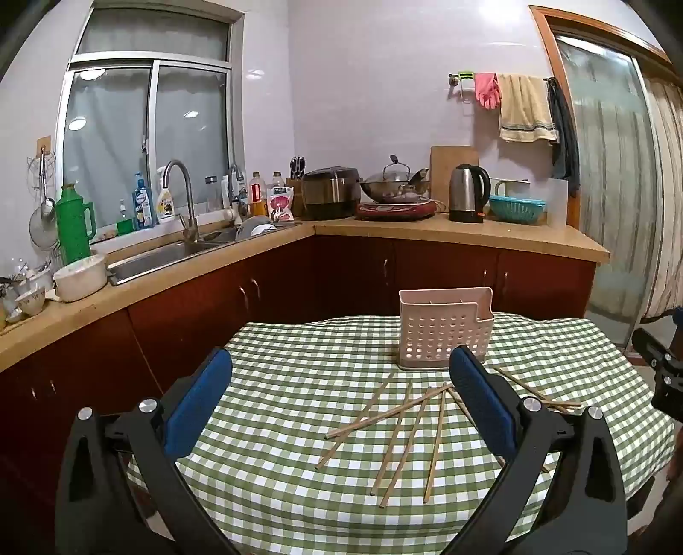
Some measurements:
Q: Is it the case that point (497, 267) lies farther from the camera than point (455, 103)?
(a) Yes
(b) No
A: (b) No
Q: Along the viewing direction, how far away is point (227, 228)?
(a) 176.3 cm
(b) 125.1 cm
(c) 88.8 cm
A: (b) 125.1 cm
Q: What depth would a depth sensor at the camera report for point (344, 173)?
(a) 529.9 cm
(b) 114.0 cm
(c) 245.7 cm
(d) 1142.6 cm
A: (b) 114.0 cm
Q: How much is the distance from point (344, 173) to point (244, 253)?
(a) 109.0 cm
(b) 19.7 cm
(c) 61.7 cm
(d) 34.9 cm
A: (c) 61.7 cm
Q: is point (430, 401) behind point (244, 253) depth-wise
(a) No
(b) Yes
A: (a) No
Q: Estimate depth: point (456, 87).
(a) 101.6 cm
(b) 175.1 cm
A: (a) 101.6 cm
